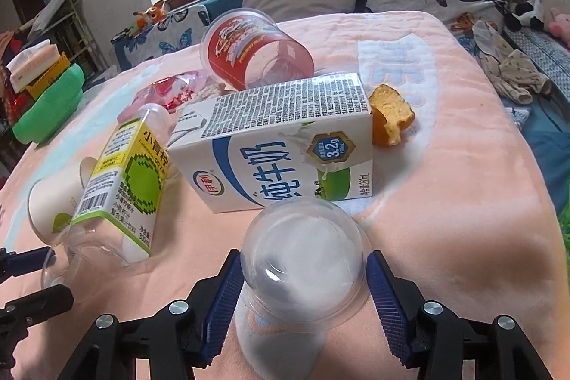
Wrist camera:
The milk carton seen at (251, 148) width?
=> ~6.5 cm
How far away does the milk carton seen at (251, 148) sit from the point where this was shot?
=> ~12.7 cm
